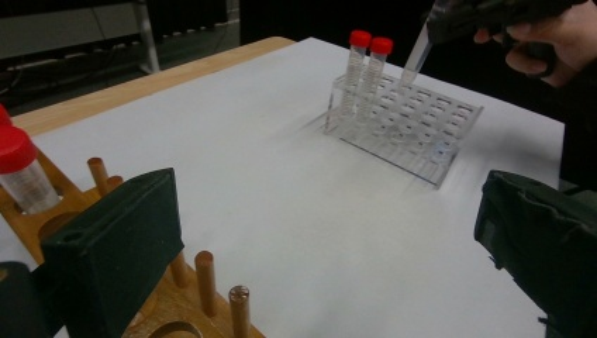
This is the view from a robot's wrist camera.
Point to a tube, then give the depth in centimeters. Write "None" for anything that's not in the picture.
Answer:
(x=417, y=57), 31.6cm
